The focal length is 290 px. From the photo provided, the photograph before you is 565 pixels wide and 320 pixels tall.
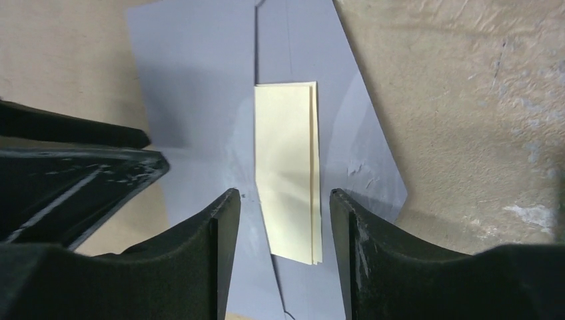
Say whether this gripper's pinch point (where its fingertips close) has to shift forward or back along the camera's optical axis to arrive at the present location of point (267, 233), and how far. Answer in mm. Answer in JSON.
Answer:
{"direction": "forward", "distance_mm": 41}

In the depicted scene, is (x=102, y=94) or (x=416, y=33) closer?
(x=416, y=33)

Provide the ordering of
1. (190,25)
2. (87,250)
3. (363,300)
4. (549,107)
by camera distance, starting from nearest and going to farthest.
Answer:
(363,300)
(549,107)
(190,25)
(87,250)

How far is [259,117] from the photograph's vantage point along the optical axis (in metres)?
0.169

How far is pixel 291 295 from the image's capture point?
194mm

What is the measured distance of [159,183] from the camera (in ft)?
0.719

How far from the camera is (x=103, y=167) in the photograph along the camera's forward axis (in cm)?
15.2

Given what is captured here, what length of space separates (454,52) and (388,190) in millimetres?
70

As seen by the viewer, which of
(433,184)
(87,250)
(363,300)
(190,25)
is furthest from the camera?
(87,250)

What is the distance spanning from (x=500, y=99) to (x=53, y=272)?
151 millimetres

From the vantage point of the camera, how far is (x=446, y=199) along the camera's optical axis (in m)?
0.140

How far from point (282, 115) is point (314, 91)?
2.2 cm

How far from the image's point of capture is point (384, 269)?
67 millimetres

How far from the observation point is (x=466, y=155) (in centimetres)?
13.1

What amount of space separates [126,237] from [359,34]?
25.0 cm

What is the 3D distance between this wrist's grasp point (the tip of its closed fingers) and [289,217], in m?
0.032

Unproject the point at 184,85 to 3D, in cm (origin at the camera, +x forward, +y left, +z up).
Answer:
(18.5, 6.7, 5.0)

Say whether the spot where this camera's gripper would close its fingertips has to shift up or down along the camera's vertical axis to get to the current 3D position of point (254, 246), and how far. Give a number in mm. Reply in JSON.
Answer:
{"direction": "down", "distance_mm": 30}

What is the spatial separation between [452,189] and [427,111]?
3.9 cm

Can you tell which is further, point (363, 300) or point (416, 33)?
point (416, 33)

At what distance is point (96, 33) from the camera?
0.671 feet

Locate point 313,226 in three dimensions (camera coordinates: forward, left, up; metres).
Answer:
(0.173, -0.015, -0.037)

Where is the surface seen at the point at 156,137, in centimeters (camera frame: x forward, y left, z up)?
(20.7, 9.5, 1.9)

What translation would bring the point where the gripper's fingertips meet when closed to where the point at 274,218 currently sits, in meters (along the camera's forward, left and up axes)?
(0.036, 0.007, -0.008)

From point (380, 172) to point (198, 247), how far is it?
10.0 cm

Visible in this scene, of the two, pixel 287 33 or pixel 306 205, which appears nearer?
pixel 287 33

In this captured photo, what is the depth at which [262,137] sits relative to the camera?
0.562 ft
